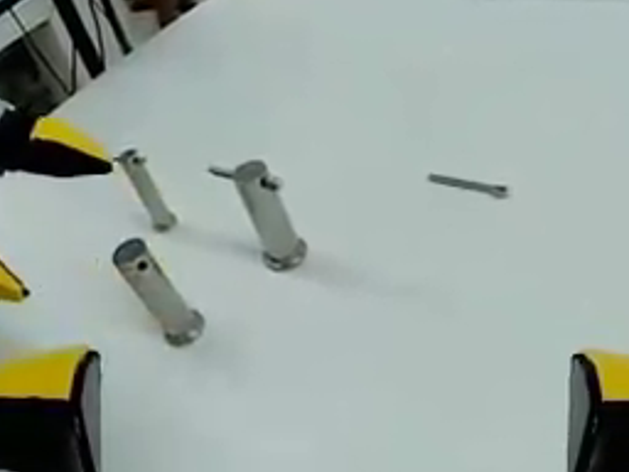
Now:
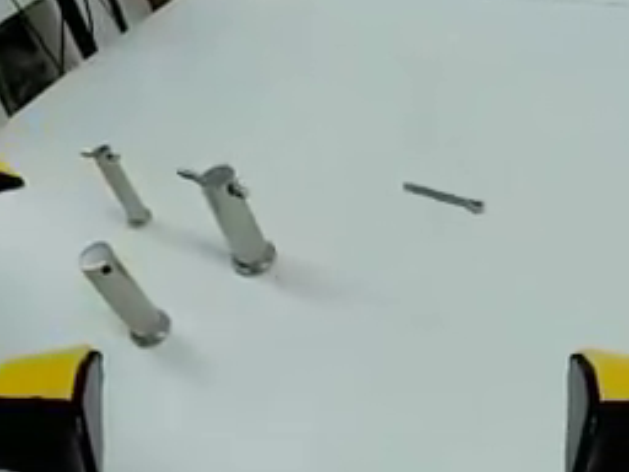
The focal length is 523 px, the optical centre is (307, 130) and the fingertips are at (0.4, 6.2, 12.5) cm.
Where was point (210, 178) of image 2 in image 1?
[242, 173]
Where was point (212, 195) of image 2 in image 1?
[245, 190]
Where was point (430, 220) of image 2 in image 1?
[454, 209]
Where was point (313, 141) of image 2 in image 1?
[335, 139]
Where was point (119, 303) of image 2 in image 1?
[153, 301]
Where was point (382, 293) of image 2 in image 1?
[412, 281]
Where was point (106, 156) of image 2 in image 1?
[133, 160]
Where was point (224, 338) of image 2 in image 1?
[256, 333]
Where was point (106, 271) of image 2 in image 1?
[142, 268]
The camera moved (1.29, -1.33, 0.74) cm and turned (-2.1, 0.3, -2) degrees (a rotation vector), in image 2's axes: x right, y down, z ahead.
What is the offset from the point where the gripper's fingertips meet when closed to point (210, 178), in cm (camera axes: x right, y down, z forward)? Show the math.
Same point in image 1: (242, 173)
Lens distortion: small
Without the rotation = (242, 173) rotated by (2.1, -0.3, 2) degrees = (238, 151)
Parallax in x = 238 − 210 = 28 px
Pixels from centre = 238 − 307 = -69 px
Depth = (focal length × move right − pixels from centre × move ahead) / parallax = (523 × 1.29 − (-69) × 0.74) / 28 = (674.67 − (-51.06)) / 28 = 725.73 / 28 = 25.9 cm
Right of the camera = (x − centre x) × depth / focal length = (210 − 307) × 25.9 / 523 = -4.8 cm
Down from the camera = (y − centre y) × depth / focal length = (178 − 130) × 25.9 / 523 = 2.4 cm
Offset = (right, down, depth) − fingertips = (-4.8, 2.4, 25.9) − (0.4, 6.2, 12.5) = (-5.2, -3.8, 13.4) cm
Between the fingers? no
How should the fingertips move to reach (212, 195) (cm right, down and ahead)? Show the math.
Same point in image 1: (245, 190)
Lens distortion: small
Without the rotation = (245, 190) rotated by (2.1, -0.3, 2) degrees = (241, 168)
Parallax in x = 241 − 212 = 29 px
Pixels from centre = 241 − 307 = -66 px
Depth = (focal length × move right − pixels from centre × move ahead) / parallax = (523 × 1.29 − (-66) × 0.74) / 29 = (674.67 − (-48.84)) / 29 = 723.51 / 29 = 24.9 cm
Right of the camera = (x − centre x) × depth / focal length = (212 − 307) × 24.9 / 523 = -4.5 cm
Down from the camera = (y − centre y) × depth / focal length = (195 − 130) × 24.9 / 523 = 3.1 cm
Offset = (right, down, depth) − fingertips = (-4.5, 3.1, 24.9) − (0.4, 6.2, 12.5) = (-4.9, -3.1, 12.4) cm
Between the fingers? no
